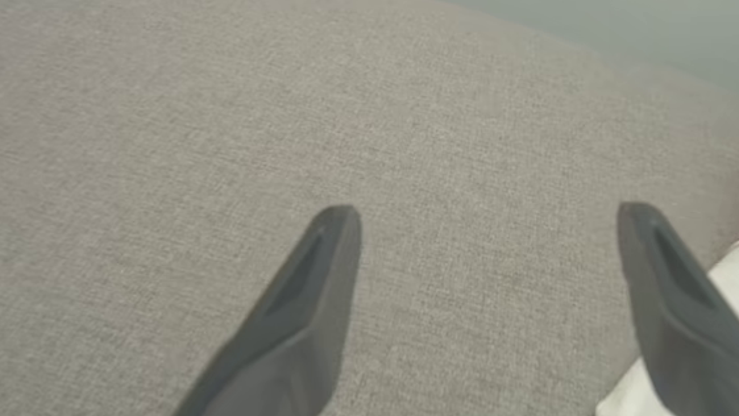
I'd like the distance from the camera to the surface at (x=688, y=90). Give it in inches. 15.2 inches
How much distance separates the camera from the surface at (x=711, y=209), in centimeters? 27.3 centimeters
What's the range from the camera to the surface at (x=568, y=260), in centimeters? 23.8 centimeters
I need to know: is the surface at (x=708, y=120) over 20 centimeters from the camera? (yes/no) yes
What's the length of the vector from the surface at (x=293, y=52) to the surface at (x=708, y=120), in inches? 9.3 inches
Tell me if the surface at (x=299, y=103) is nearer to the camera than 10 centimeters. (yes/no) no
